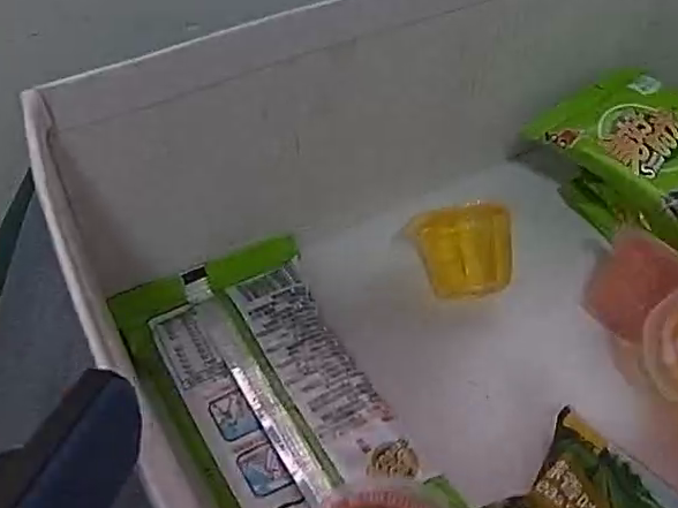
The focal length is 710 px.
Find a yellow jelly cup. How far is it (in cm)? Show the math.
Position in the image: (464, 243)
Opposite edges: (454, 207), (472, 296)
Span in pixels = √((472 - 454)² + (296 - 207)²) = 91 px
Physical span ≈ 3.7 cm
Depth = focal length × physical span / span in pixels = 710 × 3.7 / 91 = 28.9 cm
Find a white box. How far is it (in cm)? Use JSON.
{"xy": [336, 118], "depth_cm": 25.3}
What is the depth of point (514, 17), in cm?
27.6
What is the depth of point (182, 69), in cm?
20.2
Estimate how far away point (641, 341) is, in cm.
27.1
